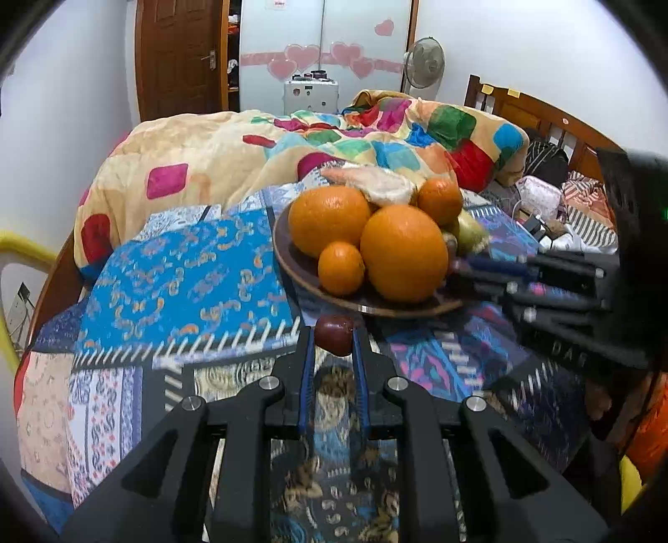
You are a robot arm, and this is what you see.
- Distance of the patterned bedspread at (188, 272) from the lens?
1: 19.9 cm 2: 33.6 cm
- 1
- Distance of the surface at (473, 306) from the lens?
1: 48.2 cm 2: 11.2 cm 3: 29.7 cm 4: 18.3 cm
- 4
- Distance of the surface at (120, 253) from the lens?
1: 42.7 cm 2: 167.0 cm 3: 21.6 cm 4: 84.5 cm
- 3
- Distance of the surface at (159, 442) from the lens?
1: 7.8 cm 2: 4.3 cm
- 2
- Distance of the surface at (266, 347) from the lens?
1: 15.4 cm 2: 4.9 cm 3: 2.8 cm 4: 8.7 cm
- 1
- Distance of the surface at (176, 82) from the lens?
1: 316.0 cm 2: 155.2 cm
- 2
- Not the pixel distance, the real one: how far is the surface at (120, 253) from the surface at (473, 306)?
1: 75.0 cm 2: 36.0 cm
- 2
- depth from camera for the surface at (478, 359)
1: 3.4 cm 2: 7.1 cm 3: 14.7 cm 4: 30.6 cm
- 3
